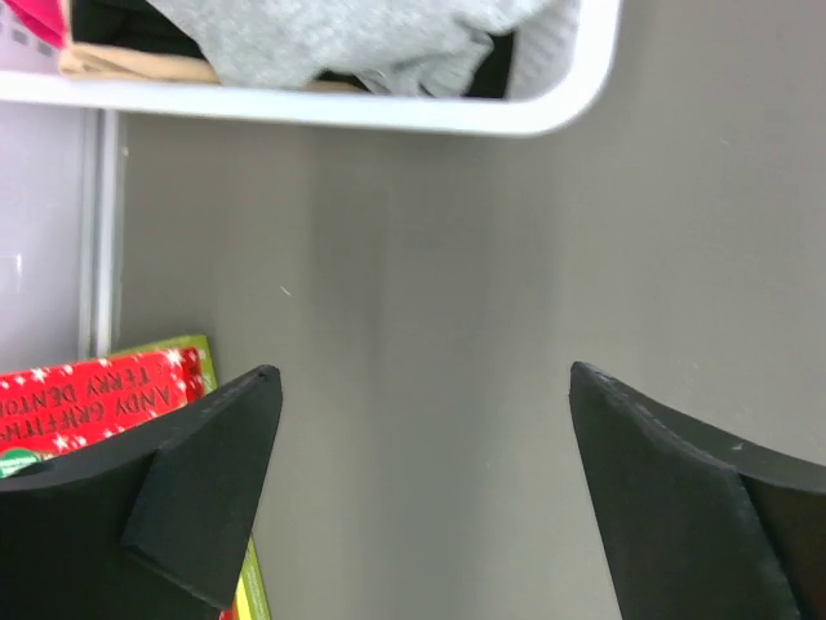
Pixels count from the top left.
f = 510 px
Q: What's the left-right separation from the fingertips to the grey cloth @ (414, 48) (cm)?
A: Left by 0.5 cm
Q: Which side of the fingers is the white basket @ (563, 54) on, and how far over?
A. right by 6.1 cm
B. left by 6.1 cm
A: A
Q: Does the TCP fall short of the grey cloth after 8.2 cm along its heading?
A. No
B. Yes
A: B
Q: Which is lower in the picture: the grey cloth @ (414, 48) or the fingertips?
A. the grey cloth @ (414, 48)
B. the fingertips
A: B
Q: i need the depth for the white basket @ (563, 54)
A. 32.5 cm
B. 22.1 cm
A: B
